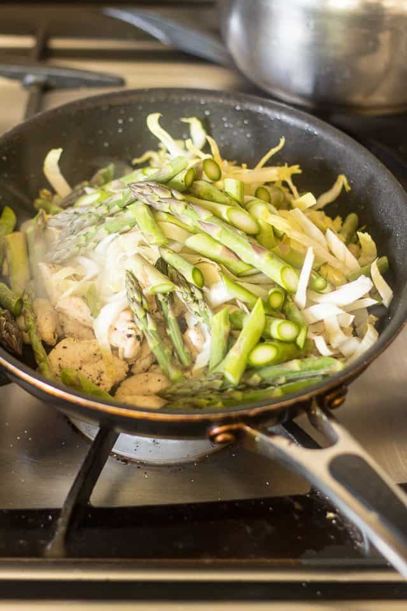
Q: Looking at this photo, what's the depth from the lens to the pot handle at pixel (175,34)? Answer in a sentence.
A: The depth is 80.1 centimeters.
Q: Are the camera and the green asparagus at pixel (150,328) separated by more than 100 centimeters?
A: no
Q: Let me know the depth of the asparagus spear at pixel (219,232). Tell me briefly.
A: Depth: 55.5 centimeters.
